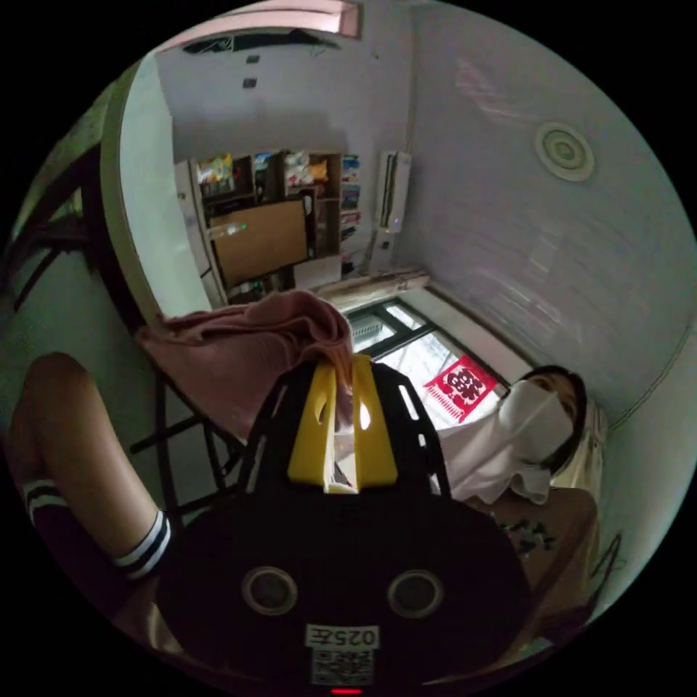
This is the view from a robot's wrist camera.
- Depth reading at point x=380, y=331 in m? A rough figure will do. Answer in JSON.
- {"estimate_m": 2.1}
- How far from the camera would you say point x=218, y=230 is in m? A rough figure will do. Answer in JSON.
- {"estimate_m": 0.9}
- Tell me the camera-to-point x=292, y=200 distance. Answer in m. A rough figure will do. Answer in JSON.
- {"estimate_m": 1.2}
